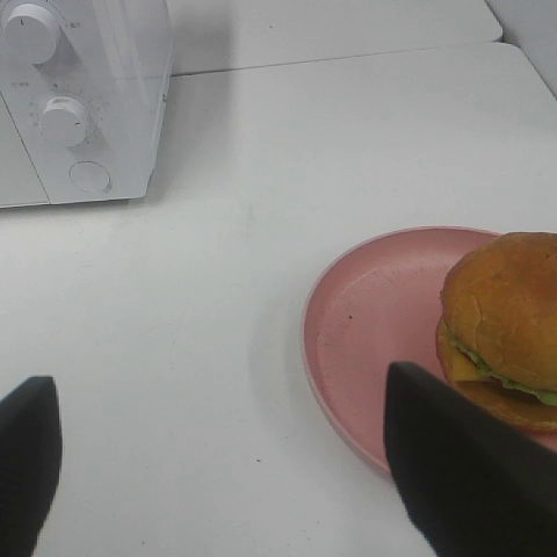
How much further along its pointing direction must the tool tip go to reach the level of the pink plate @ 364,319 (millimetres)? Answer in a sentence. Ignoring sideways offset, the pink plate @ 364,319 is ahead of the fingertips along the gripper's pointing direction by 274 millimetres.
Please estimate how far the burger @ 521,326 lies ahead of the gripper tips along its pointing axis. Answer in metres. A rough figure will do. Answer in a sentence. In the pointing direction, the distance still to close between the jaws and the burger @ 521,326 is 0.17 metres.
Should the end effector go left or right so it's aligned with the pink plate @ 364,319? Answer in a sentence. Relative to my fingers, the pink plate @ 364,319 is on my right.
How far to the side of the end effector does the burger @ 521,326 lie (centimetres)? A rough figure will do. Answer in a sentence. The off-center distance of the burger @ 521,326 from the gripper centerline is 17 centimetres to the right.
